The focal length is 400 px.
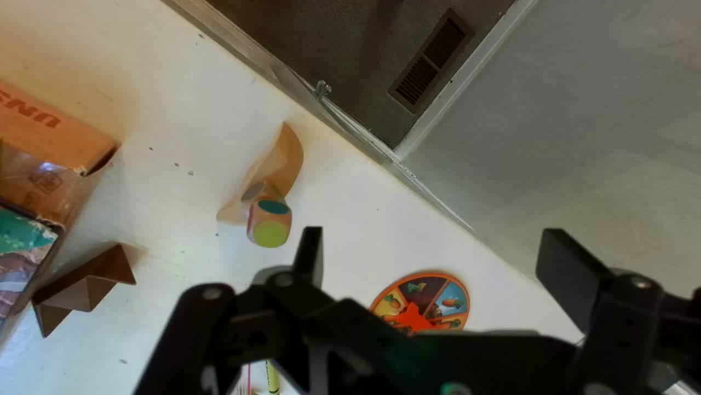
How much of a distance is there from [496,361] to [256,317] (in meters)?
0.063

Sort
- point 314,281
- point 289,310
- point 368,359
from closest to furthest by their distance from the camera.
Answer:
point 368,359 → point 289,310 → point 314,281

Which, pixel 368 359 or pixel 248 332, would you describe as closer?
pixel 368 359

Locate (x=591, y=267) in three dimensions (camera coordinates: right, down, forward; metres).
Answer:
(0.075, 0.022, 0.127)

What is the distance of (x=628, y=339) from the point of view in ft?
0.282

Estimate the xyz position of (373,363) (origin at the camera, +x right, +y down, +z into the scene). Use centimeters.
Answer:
(0.4, 3.2, 7.9)

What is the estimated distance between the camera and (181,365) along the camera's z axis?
3.27 inches

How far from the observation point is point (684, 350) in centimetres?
11.2

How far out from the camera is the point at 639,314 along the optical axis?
0.094 m

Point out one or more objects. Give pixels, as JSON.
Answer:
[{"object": "wooden toy", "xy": [268, 203]}, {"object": "round disc", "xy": [424, 297]}]

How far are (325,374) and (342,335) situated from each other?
0.063 feet

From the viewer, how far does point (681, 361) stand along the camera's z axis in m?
0.113

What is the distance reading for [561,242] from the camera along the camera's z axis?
0.473 feet

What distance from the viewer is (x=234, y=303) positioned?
0.108 meters

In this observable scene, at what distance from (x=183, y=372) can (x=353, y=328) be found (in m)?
0.036

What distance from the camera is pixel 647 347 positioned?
0.275ft

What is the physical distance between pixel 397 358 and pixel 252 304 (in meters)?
0.050

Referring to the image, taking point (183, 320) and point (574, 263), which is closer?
point (183, 320)
